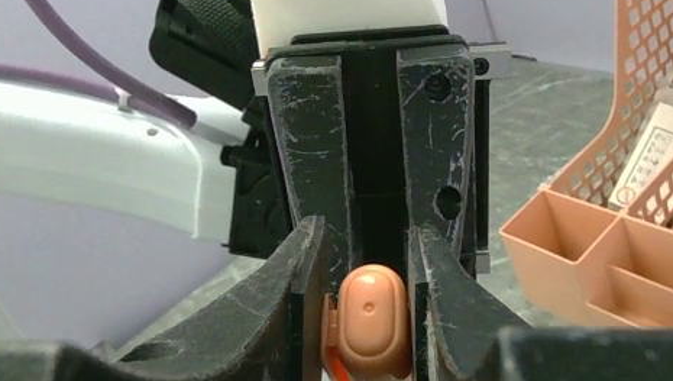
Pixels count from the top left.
**Question:** Looking at this photo, what's the depth of the surface at x=168, y=336, in cm? A rough figure will do.
**Answer:** 9

**Question:** Looking at this photo, what's the depth of the surface at x=204, y=181, in cm? A rough figure will do.
**Answer:** 29

**Question:** Looking at this photo, what's the depth of the surface at x=122, y=7, in cm? A rough figure will do.
**Answer:** 71

**Question:** Looking at this photo, what's the depth of the surface at x=227, y=171, in cm? A rough figure will do.
**Answer:** 29

**Question:** Looking at this photo, what's the depth of the surface at x=644, y=51, in cm? A rough figure will do.
**Answer:** 58

**Question:** Looking at this photo, what's the depth of the surface at x=413, y=354, in cm? A rough figure will do.
**Answer:** 13

**Question:** What's the camera's distance to the surface at x=530, y=183, in cm? A rough figure will do.
**Answer:** 71

